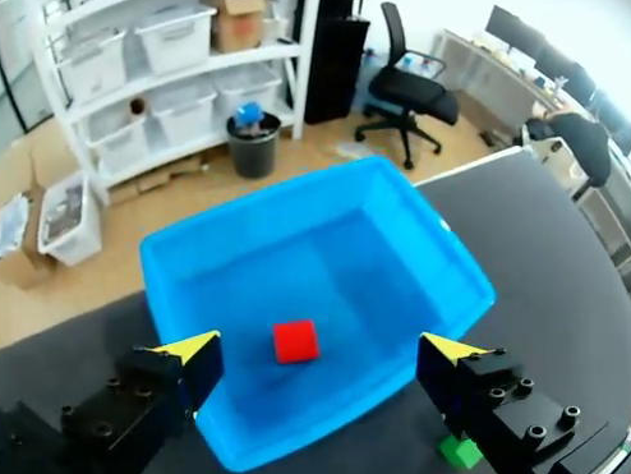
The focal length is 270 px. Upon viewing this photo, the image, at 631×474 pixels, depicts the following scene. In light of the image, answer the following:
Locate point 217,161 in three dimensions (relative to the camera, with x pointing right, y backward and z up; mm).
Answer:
(-521, -1332, 401)

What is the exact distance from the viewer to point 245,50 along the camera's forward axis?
912mm

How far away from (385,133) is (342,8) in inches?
33.15

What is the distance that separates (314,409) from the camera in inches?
7.13

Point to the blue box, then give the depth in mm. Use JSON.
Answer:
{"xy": [207, 238], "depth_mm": 199}

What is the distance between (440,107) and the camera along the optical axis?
1122 mm

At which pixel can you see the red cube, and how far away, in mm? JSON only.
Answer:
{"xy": [296, 339], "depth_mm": 185}

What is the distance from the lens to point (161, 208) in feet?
3.708

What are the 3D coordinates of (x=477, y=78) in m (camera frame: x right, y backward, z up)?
(1.654, -2.050, 1.634)

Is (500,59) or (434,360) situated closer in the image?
(434,360)

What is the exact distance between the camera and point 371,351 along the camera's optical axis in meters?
0.213

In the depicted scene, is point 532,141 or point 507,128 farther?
point 507,128

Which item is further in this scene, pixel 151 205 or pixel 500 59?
pixel 500 59

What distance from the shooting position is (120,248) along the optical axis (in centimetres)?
98.8

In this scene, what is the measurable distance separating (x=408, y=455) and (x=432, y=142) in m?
1.619

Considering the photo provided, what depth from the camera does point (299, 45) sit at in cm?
98.5

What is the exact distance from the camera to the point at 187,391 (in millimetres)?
71

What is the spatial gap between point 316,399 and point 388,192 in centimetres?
19.5

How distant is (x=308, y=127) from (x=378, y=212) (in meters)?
1.446
